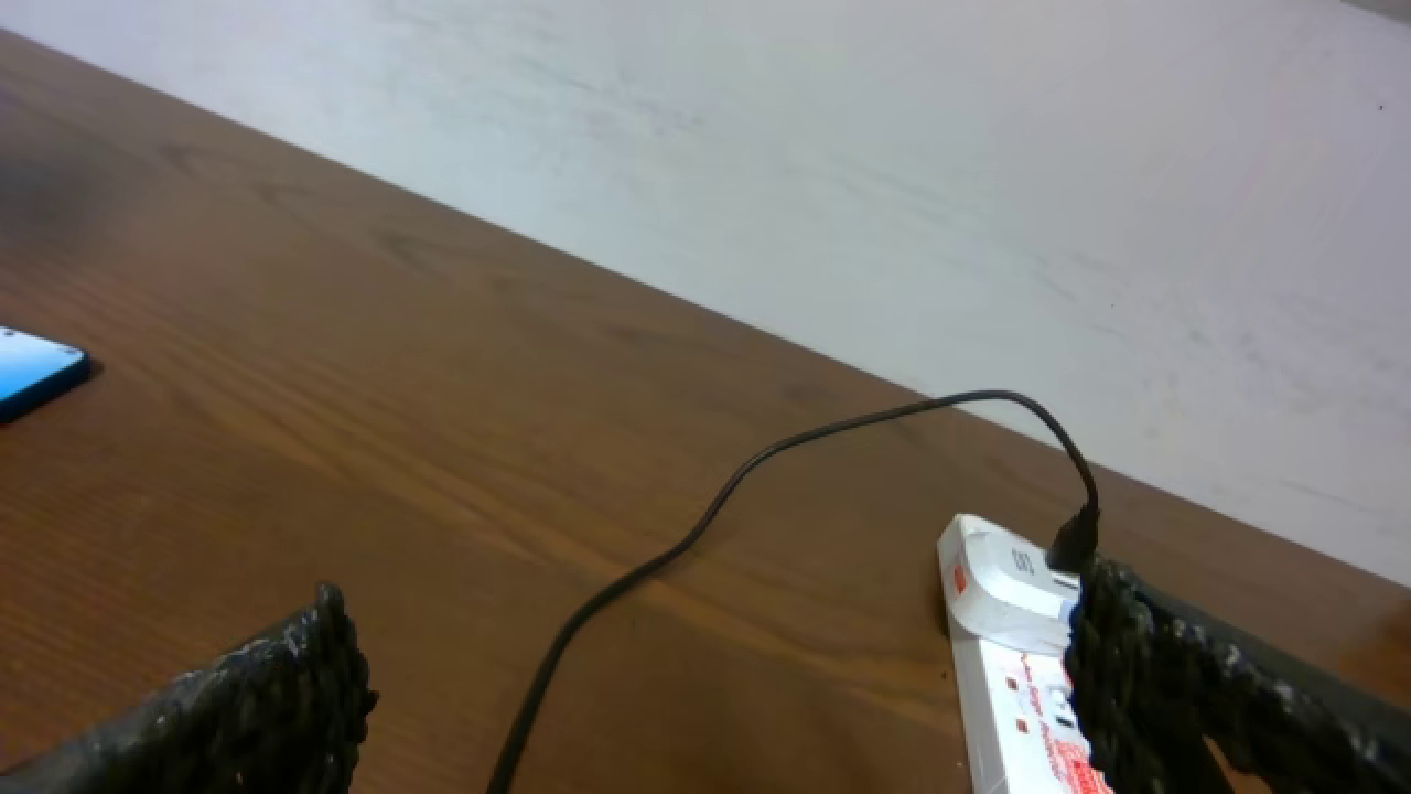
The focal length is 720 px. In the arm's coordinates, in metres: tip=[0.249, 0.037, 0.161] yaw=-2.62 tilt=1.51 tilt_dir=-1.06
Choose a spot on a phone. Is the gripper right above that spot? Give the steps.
Phone: pixel (47, 367)
Spot straight below the gripper: below the picture
Gap right in the picture ≈ -0.260 m
Gap up in the picture ≈ 0.214 m
Picture right, in the arm's axes = (cos(yaw), sin(yaw)) = (cos(-2.62), sin(-2.62)) = (-0.867, -0.498)
Picture up, in the arm's axes = (-sin(yaw), cos(yaw)) = (0.498, -0.867)
Move = gap right × picture right + gap up × picture up = -0.260 × (-0.867, -0.498) + 0.214 × (0.498, -0.867) = (0.332, -0.056) m
Goal = tip + move = (0.249, 0.037) + (0.332, -0.056) = (0.581, -0.019) m
Length of the move = √(0.332² + (-0.056)²) = 0.337 m
Lined up (within 0.02 m)? 0.337 ≥ 0.02, so no
